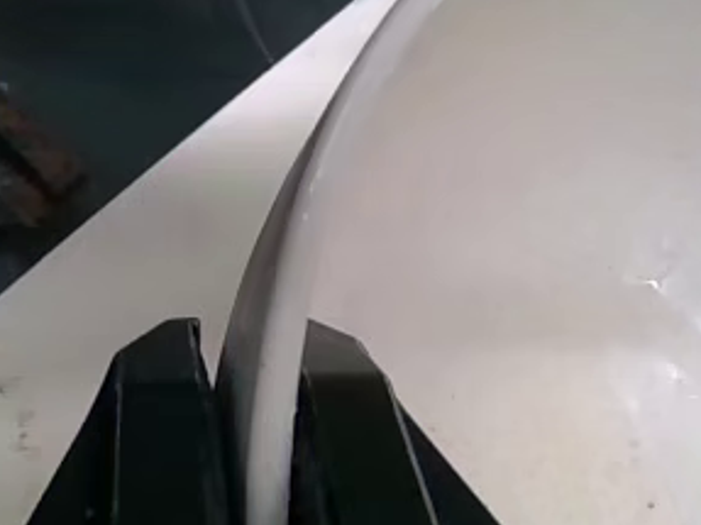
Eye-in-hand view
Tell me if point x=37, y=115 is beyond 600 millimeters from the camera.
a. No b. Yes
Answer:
b. Yes
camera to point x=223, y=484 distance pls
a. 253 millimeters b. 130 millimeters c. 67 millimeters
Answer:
c. 67 millimeters
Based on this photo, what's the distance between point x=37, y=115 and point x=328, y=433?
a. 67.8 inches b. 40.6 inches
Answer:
b. 40.6 inches
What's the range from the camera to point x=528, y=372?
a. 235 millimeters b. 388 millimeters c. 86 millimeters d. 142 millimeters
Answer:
d. 142 millimeters
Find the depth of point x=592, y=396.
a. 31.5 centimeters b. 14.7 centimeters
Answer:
b. 14.7 centimeters
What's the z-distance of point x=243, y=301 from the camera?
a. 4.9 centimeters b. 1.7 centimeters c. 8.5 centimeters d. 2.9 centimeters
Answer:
c. 8.5 centimeters
